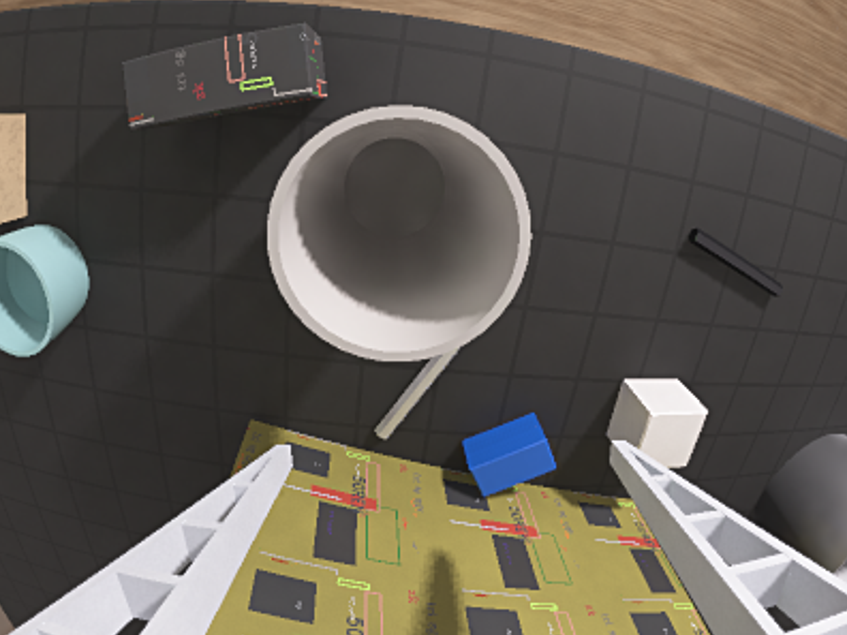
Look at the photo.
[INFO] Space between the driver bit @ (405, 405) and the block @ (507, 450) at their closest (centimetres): 3
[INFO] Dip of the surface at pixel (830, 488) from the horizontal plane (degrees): 82
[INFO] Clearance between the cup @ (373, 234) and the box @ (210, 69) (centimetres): 2
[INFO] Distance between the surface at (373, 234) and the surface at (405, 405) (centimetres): 8
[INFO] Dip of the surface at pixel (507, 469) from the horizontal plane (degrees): 1
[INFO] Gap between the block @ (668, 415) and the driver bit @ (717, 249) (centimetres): 7
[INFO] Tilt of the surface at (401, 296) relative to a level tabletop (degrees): 83
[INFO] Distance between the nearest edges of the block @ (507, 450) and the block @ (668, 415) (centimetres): 4
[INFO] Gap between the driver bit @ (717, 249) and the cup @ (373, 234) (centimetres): 12
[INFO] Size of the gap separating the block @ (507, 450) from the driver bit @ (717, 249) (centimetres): 12
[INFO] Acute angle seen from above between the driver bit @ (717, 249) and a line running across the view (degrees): 25
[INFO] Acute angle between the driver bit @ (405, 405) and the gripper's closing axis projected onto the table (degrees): 53
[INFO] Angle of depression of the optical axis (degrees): 67
